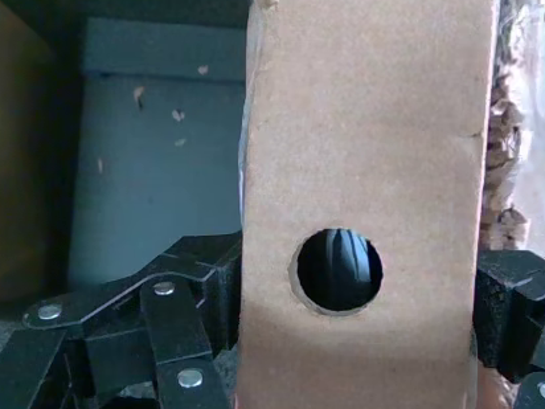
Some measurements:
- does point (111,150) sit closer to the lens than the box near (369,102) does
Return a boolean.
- False
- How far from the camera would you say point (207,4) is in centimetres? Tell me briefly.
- Roughly 41 cm.
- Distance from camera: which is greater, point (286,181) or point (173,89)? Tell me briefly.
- That would be point (173,89).
